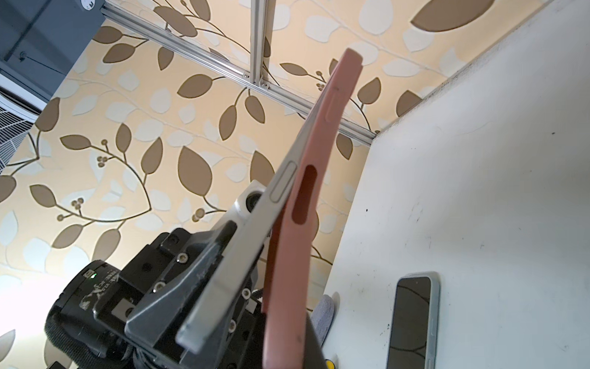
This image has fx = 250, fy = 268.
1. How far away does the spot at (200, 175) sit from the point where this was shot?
About 29.2 in.
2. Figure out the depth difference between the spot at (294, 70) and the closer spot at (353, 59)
Roughly 23.3 in farther from the camera.
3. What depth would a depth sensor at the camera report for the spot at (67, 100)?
Its depth is about 27.6 in.
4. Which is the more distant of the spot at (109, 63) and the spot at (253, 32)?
The spot at (109, 63), it's more distant.
